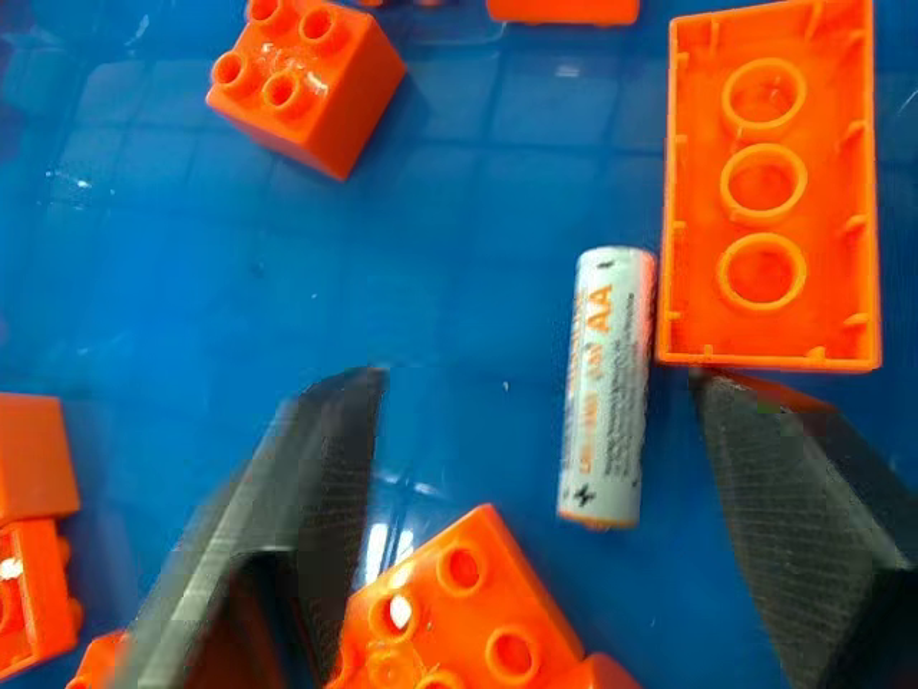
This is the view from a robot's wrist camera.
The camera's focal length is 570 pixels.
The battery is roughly 0.014 m across.
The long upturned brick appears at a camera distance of 0.093 m.
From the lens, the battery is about 0.099 m away.
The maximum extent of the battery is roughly 0.050 m.
